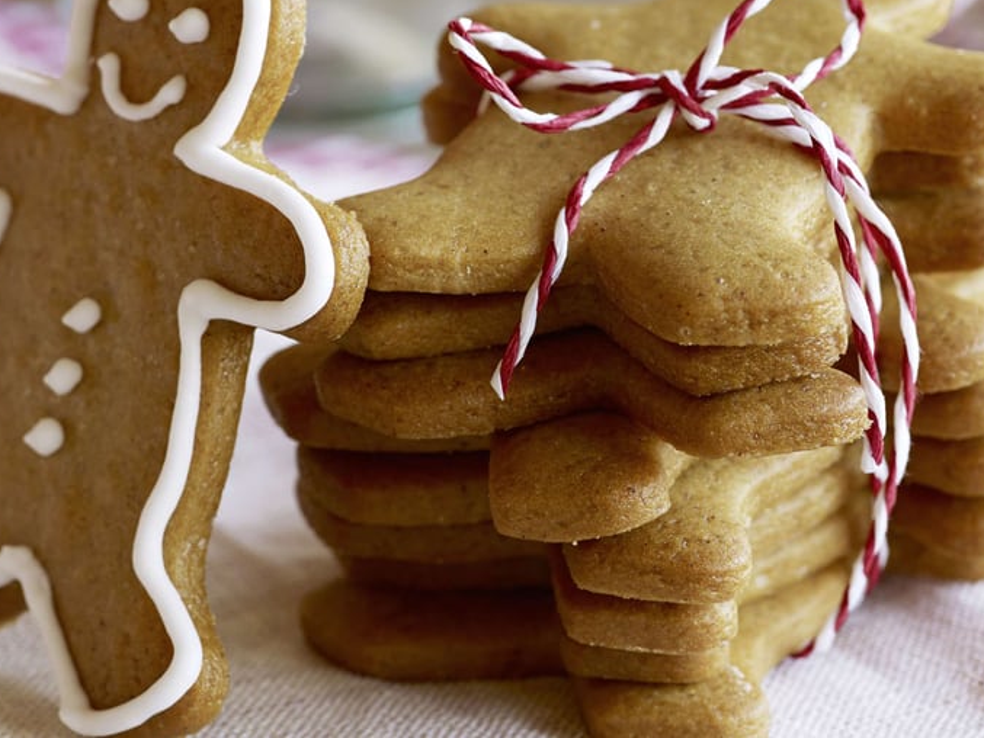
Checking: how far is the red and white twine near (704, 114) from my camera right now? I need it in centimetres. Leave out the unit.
33.2
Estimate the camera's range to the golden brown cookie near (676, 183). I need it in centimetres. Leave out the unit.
32.5
